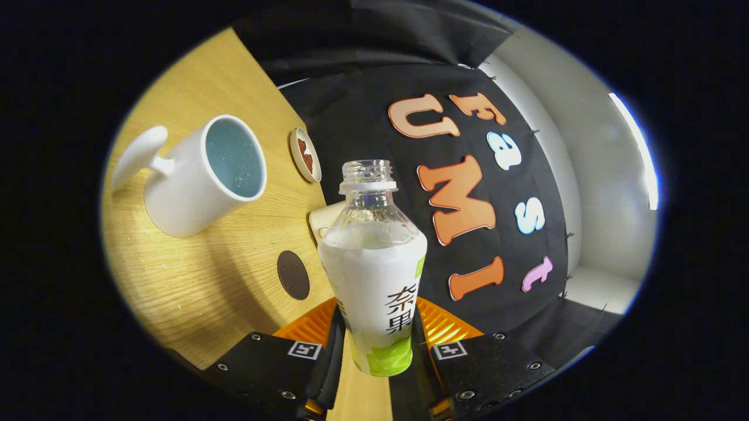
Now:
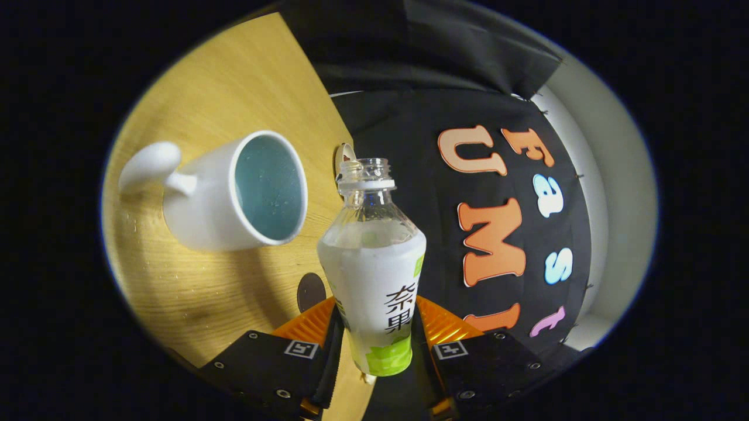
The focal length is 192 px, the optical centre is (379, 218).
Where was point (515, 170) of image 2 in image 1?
[467, 130]
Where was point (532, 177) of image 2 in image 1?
[486, 135]
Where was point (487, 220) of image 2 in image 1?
[448, 178]
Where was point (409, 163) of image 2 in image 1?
[362, 135]
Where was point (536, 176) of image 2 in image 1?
[489, 134]
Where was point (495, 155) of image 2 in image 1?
[446, 119]
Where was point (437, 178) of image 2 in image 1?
[392, 145]
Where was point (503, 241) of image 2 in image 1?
[468, 196]
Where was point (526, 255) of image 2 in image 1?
[494, 207]
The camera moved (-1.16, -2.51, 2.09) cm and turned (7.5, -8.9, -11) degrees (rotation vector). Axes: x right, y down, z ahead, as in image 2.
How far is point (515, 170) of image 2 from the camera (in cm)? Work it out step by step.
In image 1: (467, 130)
Lens distortion: too large to triangulate
Depth: about 72.5 cm
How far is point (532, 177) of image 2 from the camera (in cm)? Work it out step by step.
In image 1: (486, 135)
Lens distortion: too large to triangulate
Depth: about 71.8 cm
